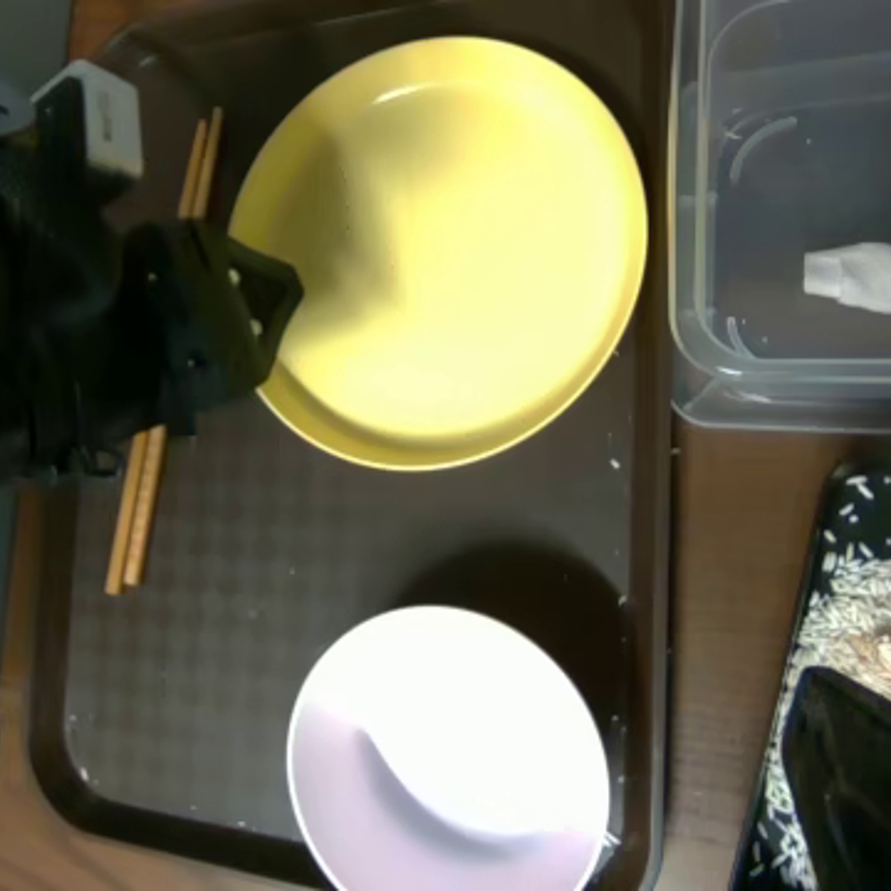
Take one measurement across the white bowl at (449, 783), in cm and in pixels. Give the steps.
True size ≈ 11.7 cm
Edge pixels: (288, 748), (602, 748)
Apparent size = 602 - 288 = 314 px
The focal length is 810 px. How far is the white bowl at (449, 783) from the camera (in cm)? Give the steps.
Depth = focal length · true size / apparent size = 810 · 11.7 / 314 = 30.2 cm
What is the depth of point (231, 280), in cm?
28.7
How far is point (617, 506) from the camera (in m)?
0.316
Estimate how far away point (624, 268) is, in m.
0.320
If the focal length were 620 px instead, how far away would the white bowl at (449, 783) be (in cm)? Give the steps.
Depth = focal length · true size / apparent size = 620 · 11.7 / 314 = 23.1 cm
